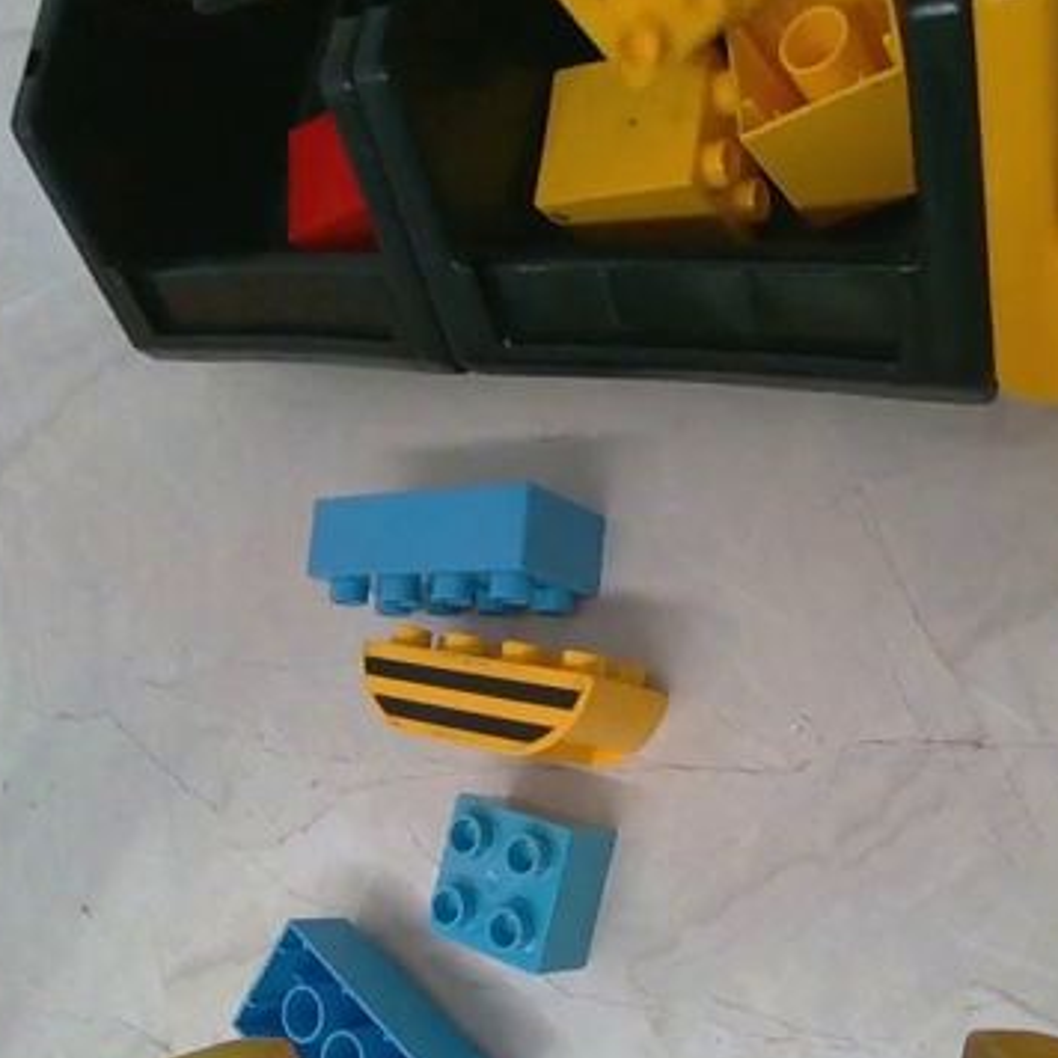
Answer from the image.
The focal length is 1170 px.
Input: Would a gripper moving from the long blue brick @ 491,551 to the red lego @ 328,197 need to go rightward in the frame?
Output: no
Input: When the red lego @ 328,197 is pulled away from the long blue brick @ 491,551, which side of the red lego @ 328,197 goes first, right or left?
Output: left
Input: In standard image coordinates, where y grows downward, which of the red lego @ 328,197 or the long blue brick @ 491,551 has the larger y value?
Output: the long blue brick
